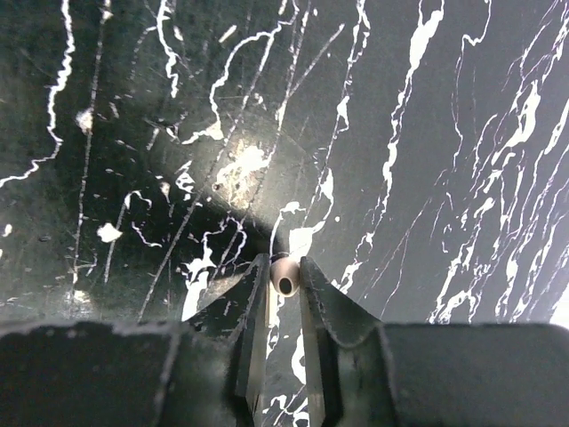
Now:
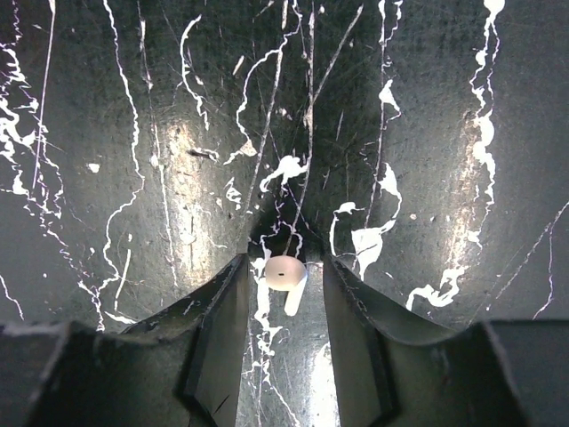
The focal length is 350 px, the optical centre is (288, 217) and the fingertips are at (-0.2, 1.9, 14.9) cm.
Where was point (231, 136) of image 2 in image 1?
[200, 112]
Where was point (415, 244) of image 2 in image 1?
[333, 243]
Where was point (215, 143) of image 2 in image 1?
[179, 116]
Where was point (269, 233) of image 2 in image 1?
[215, 230]
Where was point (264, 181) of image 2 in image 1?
[223, 170]
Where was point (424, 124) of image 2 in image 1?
[360, 140]
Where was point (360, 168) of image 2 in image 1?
[310, 170]
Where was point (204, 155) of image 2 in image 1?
[161, 127]
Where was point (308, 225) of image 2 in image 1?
[255, 223]
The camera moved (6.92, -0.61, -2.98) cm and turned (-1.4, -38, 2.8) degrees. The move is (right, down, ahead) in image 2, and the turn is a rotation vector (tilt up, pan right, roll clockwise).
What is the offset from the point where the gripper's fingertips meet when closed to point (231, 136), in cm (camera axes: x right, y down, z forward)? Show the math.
In image 1: (200, 112)
Lens distortion: small
Without the rotation = (200, 112) rotated by (1.4, 38, -2.8) degrees = (437, 95)
Shift in x = 437 - 231 = 206 px
Pixels from centre = 437 - 288 = 149 px
Depth = (focal length * move right - pixels from centre * move ahead) / shift = (350 * 6.92 - 149 * (-2.98)) / 206 = (2422 - (-444.02)) / 206 = 2866.02 / 206 = 13.9 cm
Right of the camera = (x - centre x) * depth / focal length = (231 - 288) * 13.9 / 350 = -2.3 cm
Down from the camera = (y - centre y) * depth / focal length = (136 - 217) * 13.9 / 350 = -3.2 cm
Offset = (right, down, depth) - fingertips = (-2.3, -3.2, 13.9) - (-0.2, 1.9, 14.9) = (-2.1, -5.1, -1.0) cm
Between the fingers? no
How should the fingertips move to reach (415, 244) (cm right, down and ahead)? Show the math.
In image 1: (333, 243)
Lens distortion: small
Without the rotation = (333, 243) rotated by (1.4, 38, -2.8) degrees = (643, 232)
Shift in x = 643 - 415 = 228 px
Pixels from centre = 643 - 288 = 355 px
Depth = (focal length * move right - pixels from centre * move ahead) / shift = (350 * 6.92 - 355 * (-2.98)) / 228 = (2422 - (-1057.9)) / 228 = 3479.9 / 228 = 15.3 cm
Right of the camera = (x - centre x) * depth / focal length = (415 - 288) * 15.3 / 350 = 5.6 cm
Down from the camera = (y - centre y) * depth / focal length = (244 - 217) * 15.3 / 350 = 1.2 cm
Offset = (right, down, depth) - fingertips = (5.6, 1.2, 15.3) - (-0.2, 1.9, 14.9) = (5.8, -0.7, 0.4) cm
Between the fingers? no
